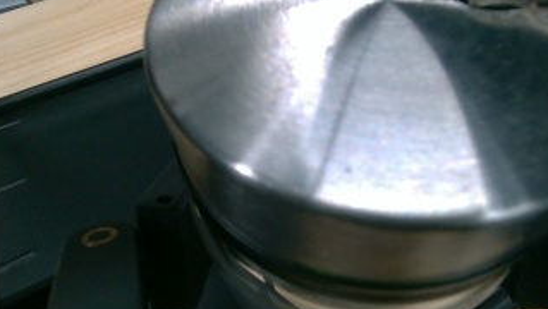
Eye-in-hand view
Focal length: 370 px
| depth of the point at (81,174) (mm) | 206 |
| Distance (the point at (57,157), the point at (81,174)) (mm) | 21 |
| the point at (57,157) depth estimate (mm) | 214 |
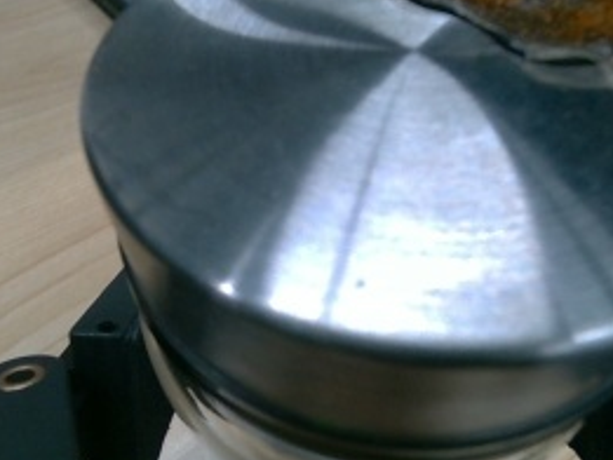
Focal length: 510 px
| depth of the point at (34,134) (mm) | 191 |
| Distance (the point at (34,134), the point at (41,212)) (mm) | 41 |
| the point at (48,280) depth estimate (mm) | 152 |
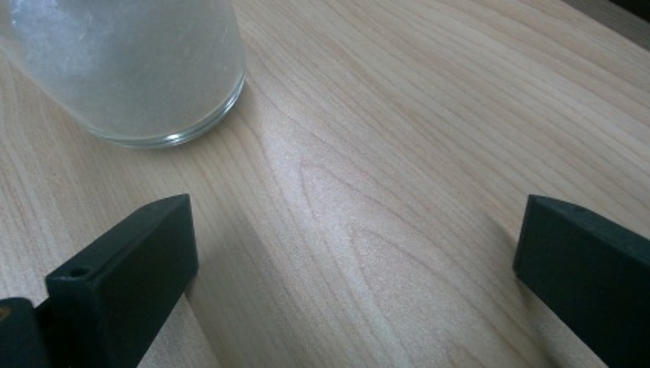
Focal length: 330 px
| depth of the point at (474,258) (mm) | 112 |
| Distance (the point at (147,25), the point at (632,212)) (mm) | 169 |
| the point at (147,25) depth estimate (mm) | 87 |
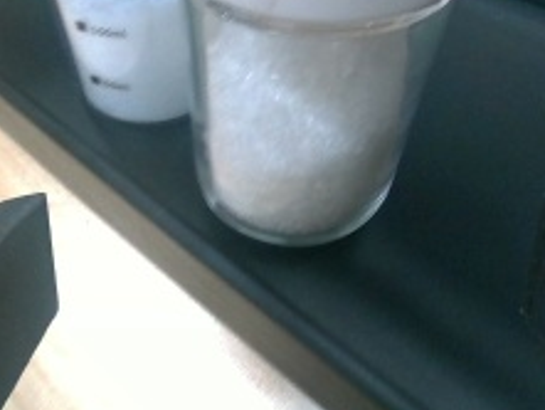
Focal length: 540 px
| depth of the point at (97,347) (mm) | 162 |
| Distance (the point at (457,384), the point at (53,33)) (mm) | 201 |
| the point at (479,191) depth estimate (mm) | 182 |
